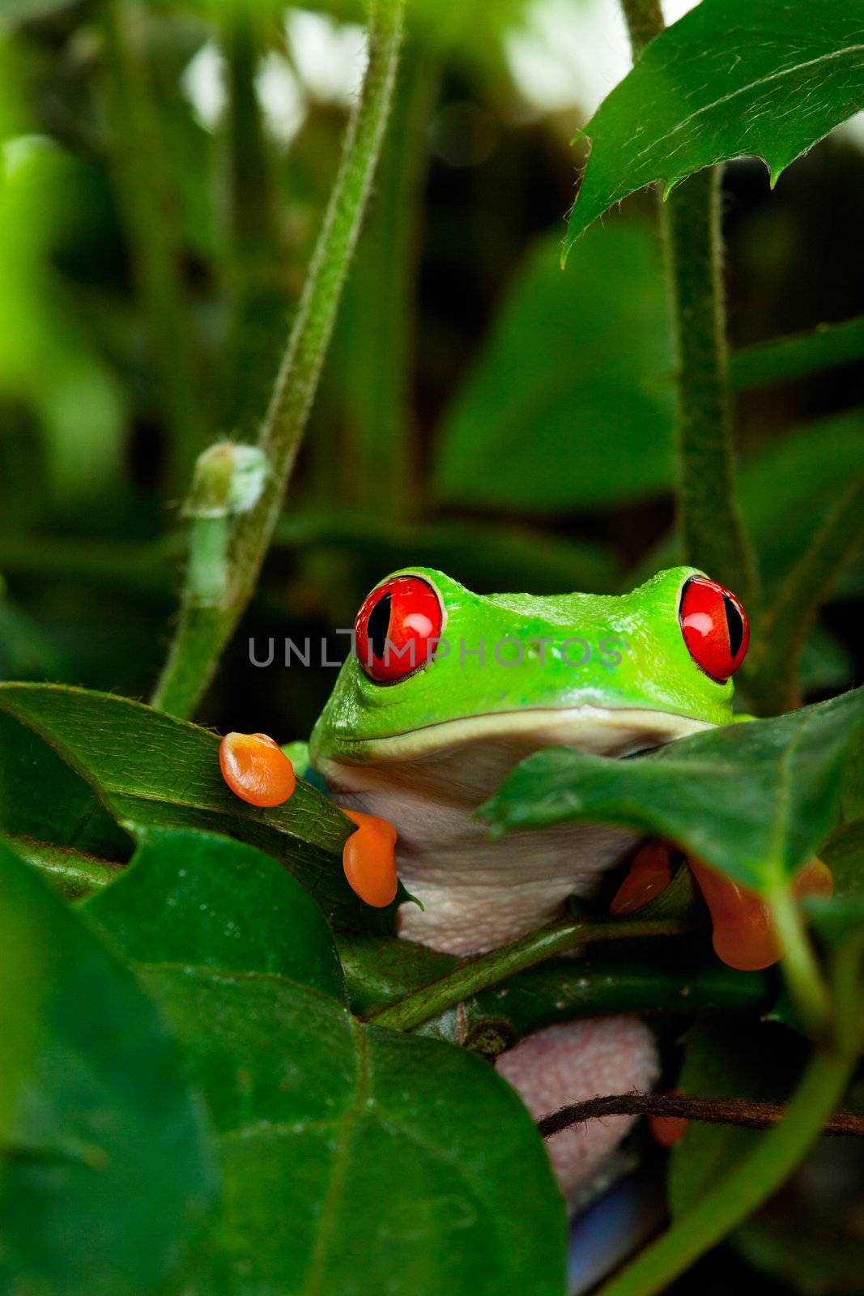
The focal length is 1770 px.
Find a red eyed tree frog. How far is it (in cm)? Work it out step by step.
Position in the image: (461, 749)
Opposite edges: (503, 594), (570, 1195)
Size in the image = √((570 - 503)² + (1195 - 594)²) = 605 px
Real size ≈ 3.2 cm
Distance from the camera = focal length × real size / size in the image = 1770 × 3.2 / 605 = 9.4 cm
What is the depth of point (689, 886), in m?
0.088
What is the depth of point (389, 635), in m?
0.093
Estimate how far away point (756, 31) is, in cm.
8.5
